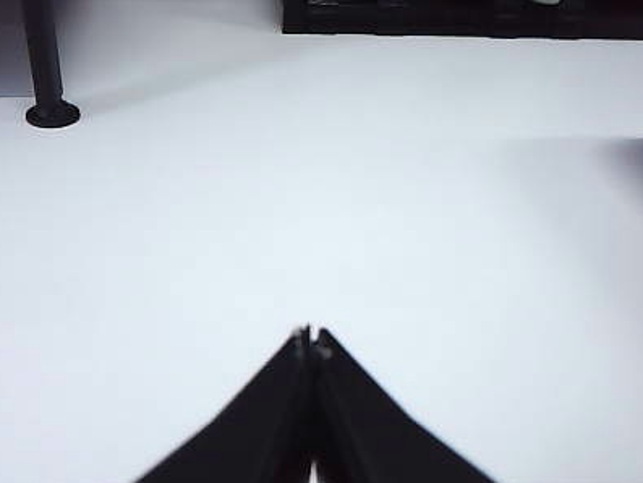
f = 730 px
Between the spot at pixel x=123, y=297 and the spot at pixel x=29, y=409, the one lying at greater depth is the spot at pixel x=123, y=297.
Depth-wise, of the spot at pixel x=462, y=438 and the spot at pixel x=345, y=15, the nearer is the spot at pixel x=462, y=438.
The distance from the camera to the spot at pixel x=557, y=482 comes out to 9.4 inches.
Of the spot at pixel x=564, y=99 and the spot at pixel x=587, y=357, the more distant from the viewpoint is the spot at pixel x=564, y=99.
